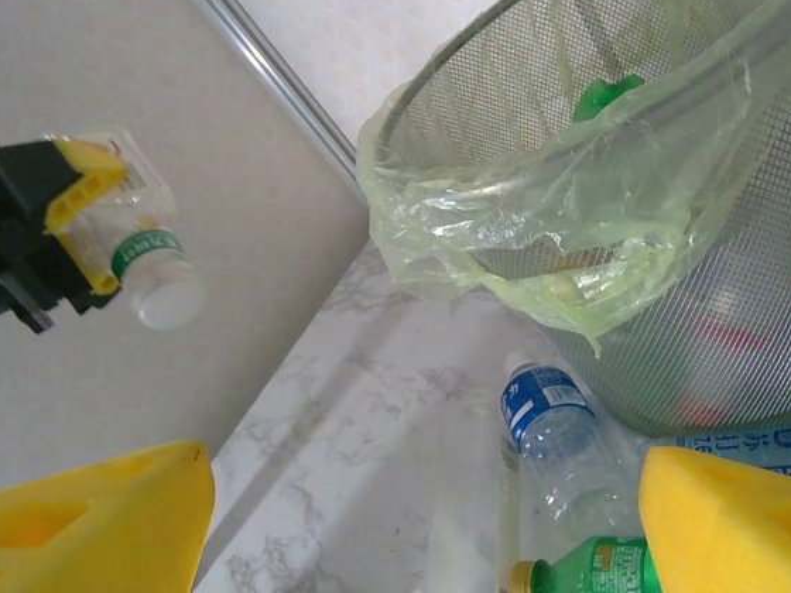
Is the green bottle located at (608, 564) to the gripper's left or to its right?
right

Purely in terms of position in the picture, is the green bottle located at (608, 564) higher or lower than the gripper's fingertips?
lower

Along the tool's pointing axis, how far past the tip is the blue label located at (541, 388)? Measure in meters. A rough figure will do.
around 0.28 meters

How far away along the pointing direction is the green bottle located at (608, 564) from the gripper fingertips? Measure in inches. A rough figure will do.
around 6 inches

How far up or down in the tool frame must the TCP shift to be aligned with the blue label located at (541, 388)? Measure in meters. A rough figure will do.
0.20 meters down

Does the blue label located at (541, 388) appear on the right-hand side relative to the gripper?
yes

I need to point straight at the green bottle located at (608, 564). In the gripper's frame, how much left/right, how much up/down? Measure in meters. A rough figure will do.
0.10 meters right, then 0.21 meters down

